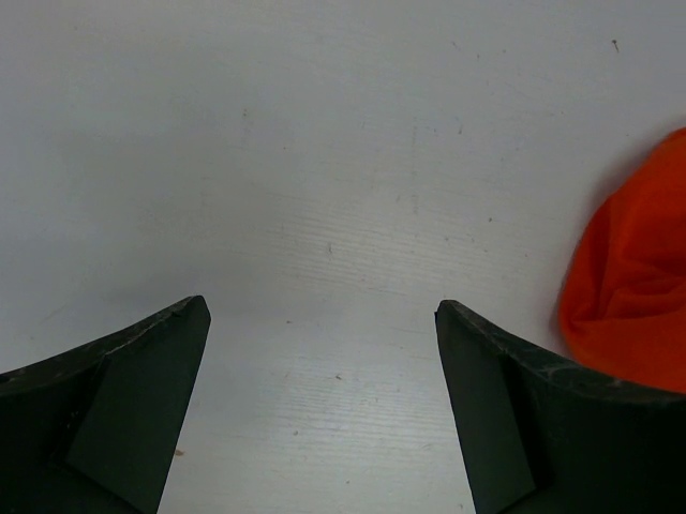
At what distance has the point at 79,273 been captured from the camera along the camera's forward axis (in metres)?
0.244

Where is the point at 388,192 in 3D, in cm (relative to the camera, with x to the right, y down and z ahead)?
(3.5, -4.5, 27.5)

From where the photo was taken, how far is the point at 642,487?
0.178ft

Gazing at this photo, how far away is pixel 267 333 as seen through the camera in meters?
0.261

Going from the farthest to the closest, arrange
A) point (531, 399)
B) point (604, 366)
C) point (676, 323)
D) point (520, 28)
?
point (520, 28) → point (604, 366) → point (676, 323) → point (531, 399)

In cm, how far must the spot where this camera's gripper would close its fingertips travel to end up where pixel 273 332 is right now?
12.0

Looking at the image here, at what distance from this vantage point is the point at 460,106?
11.17 inches

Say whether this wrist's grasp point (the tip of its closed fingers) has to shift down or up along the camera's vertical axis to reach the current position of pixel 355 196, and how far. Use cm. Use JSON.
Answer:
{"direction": "up", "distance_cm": 5.8}

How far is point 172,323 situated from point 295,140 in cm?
17.4

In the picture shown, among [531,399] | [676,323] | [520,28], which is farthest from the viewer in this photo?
[520,28]

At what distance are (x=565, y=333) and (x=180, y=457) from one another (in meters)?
0.258

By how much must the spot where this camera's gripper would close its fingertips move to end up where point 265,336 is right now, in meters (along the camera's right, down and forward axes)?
(-0.038, 0.030, 0.111)

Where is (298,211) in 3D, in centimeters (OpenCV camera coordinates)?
(-2.3, -3.1, 26.5)

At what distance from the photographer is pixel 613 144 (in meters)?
0.302

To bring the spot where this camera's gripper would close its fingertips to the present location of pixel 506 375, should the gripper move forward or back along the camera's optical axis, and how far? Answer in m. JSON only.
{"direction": "back", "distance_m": 0.061}

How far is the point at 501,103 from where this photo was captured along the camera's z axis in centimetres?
28.9

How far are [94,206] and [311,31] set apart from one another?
0.566 ft

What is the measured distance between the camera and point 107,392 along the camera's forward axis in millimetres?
88

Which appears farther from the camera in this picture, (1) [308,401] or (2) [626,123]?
(2) [626,123]

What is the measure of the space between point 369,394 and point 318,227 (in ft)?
0.367

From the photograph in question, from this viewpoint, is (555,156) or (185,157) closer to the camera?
(185,157)

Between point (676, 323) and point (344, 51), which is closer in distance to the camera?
point (676, 323)

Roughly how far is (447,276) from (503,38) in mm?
171

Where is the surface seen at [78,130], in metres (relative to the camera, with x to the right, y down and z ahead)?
(-0.151, -0.077, 0.245)

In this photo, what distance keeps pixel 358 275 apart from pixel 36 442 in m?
0.213

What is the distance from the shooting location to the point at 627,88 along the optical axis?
12.01 inches

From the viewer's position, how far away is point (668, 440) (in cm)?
4.9
